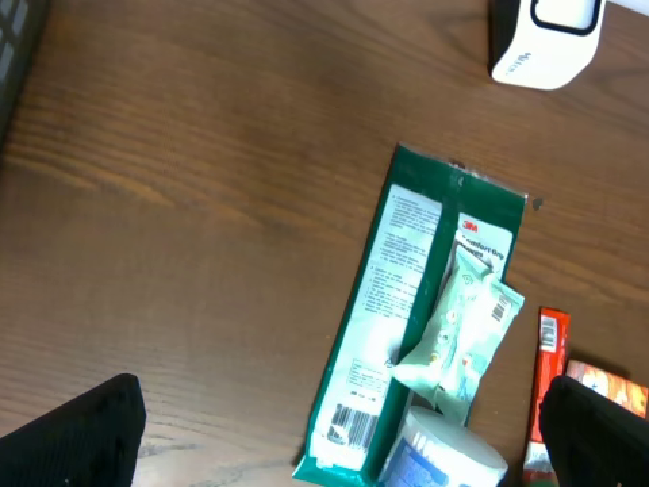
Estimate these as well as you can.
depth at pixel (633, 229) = 46 centimetres
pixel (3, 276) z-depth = 34 centimetres
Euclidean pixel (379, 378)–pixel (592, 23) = 38 centimetres
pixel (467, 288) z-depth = 37 centimetres
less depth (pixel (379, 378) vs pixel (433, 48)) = Pixel (379, 378)
